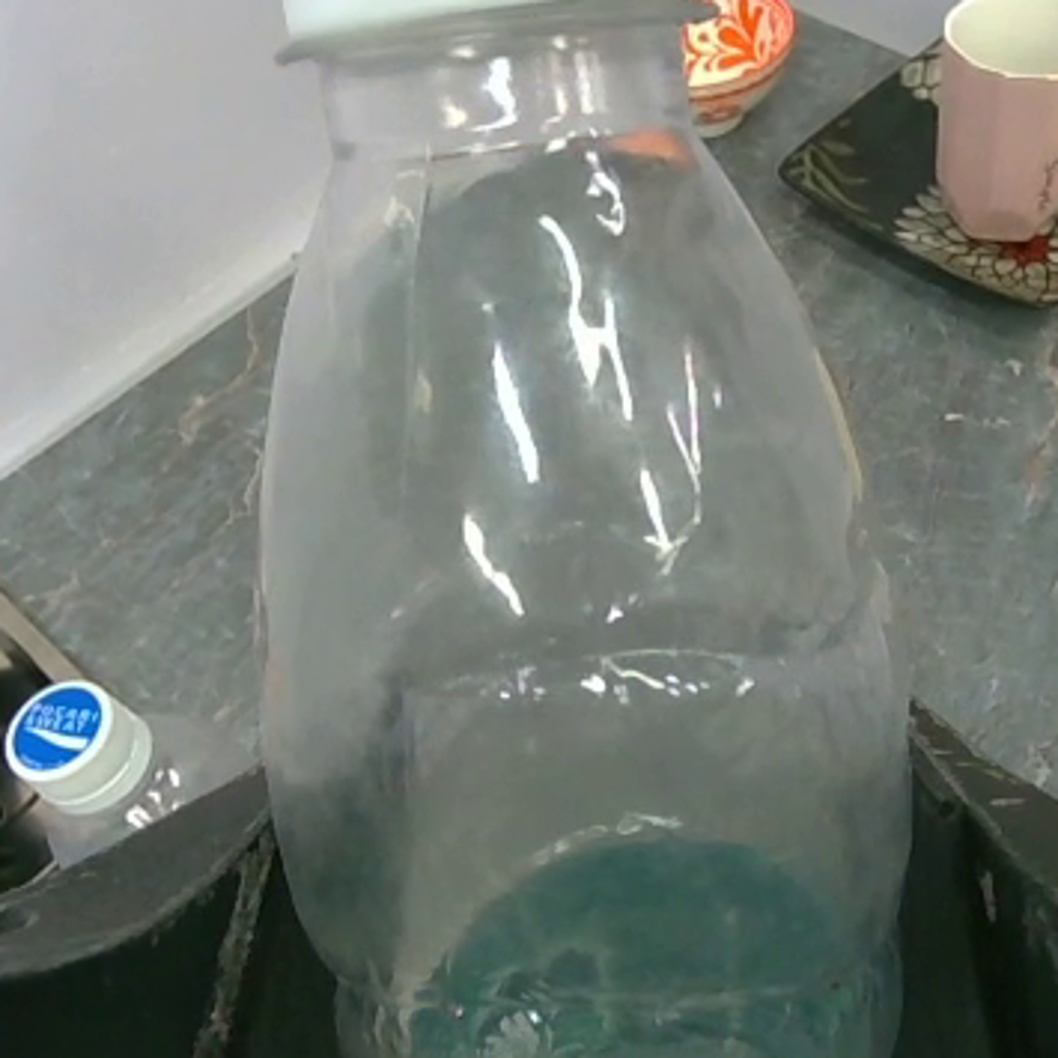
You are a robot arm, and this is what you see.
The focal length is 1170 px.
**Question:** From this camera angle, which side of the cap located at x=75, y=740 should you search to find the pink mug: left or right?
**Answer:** right

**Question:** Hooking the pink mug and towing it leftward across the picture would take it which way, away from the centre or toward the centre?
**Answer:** toward the centre

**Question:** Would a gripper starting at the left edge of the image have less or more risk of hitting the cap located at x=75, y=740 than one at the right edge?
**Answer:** more

